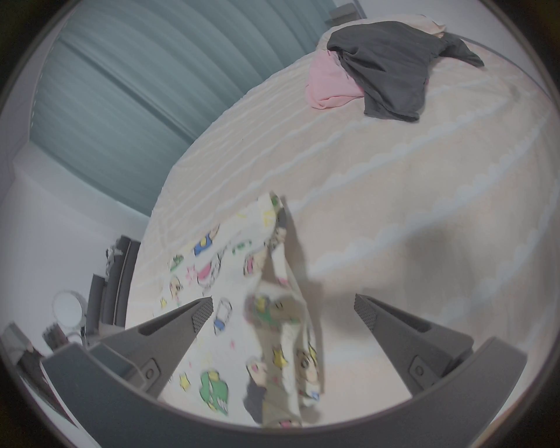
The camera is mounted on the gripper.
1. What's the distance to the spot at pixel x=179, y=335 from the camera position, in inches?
Roughly 2.1 inches.
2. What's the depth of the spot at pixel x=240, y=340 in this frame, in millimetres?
Roughly 103 millimetres.
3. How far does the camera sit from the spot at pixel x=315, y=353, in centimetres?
Roughly 9.4 centimetres.
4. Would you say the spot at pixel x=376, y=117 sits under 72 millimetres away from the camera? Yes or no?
No.
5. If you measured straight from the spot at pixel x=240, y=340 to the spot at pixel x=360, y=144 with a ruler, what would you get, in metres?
Roughly 0.237 metres.
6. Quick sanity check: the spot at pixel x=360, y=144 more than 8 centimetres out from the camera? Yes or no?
Yes.
